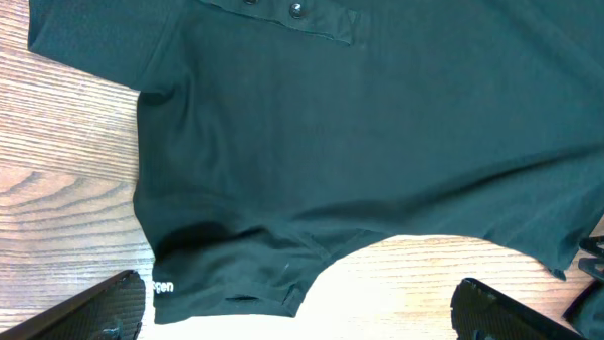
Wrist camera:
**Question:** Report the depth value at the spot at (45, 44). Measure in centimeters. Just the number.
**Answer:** 22.5

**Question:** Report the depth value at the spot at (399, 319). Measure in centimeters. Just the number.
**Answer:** 37.2

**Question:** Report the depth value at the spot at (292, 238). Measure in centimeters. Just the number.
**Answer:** 31.2

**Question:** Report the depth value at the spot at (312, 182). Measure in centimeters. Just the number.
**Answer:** 30.3

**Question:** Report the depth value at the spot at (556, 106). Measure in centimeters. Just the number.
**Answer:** 35.0

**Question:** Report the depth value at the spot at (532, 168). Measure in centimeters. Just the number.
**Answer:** 36.0

